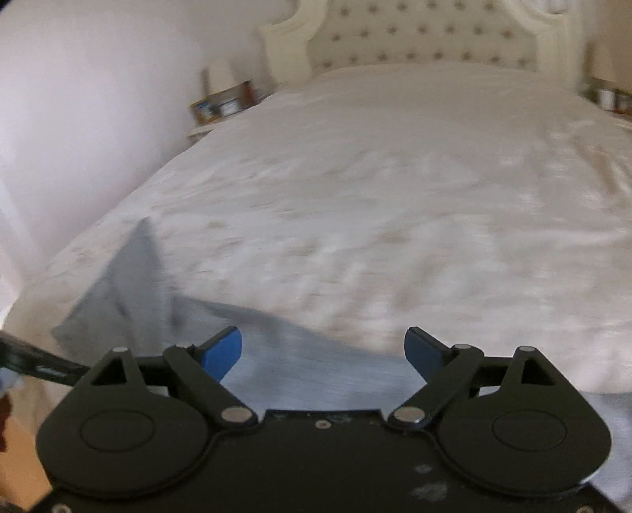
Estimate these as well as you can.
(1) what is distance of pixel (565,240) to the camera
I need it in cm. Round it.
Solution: 32
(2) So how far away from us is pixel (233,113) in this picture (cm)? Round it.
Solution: 180
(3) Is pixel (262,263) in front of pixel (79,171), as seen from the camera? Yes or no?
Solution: yes
